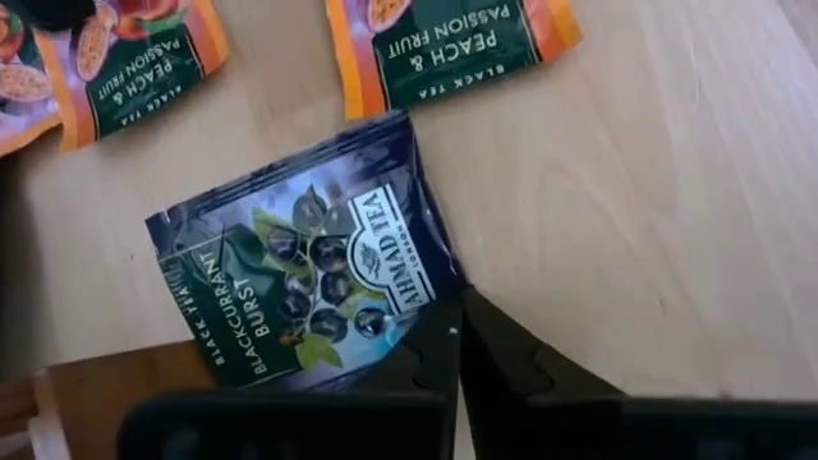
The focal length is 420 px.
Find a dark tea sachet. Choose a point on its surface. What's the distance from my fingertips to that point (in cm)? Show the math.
Where the fingertips would meet: at (450, 306), depth ≈ 11.0 cm
Dark tea sachet: at (308, 261), depth ≈ 10.1 cm
Forward = object depth - fingertip depth = 10.1 - 11.0 = -0.9 cm
Right of the fingertips ≈ -3.5 cm
Down from the fingertips ≈ -1.2 cm
Total distance = √(forward² + right² + down²) = √((-0.9)² + (-3.5)² + (-1.2)²) = 3.8 cm
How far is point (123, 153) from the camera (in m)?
0.124
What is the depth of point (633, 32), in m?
0.094
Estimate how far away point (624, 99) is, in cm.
9.4
